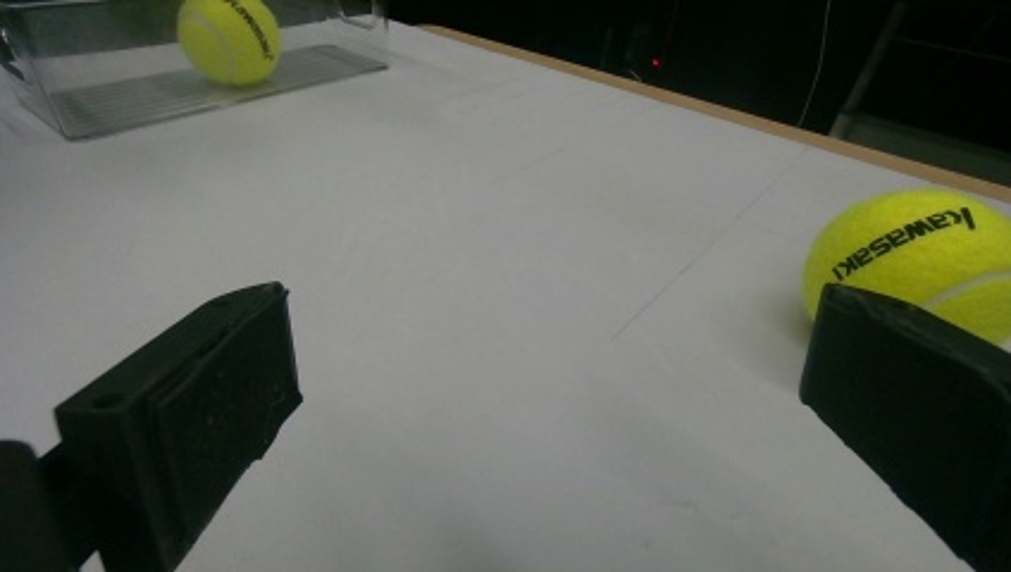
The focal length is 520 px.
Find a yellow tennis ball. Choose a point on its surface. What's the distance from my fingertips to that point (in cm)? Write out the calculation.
Where the fingertips would meet: pixel (545, 316), depth ≈ 11.2 cm
Yellow tennis ball: pixel (227, 39), depth ≈ 34.1 cm
Ahead = object depth − fingertip depth = 34.1 − 11.2 = 22.9 cm
Right of the fingertips ≈ -19.2 cm
Down from the fingertips ≈ -17.0 cm
Distance = √(ahead² + right² + down²) = √(22.9² + (-19.2)² + (-17.0)²) = 34.4 cm
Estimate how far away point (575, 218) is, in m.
0.274
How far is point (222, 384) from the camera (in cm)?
6.7
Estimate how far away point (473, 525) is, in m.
0.141
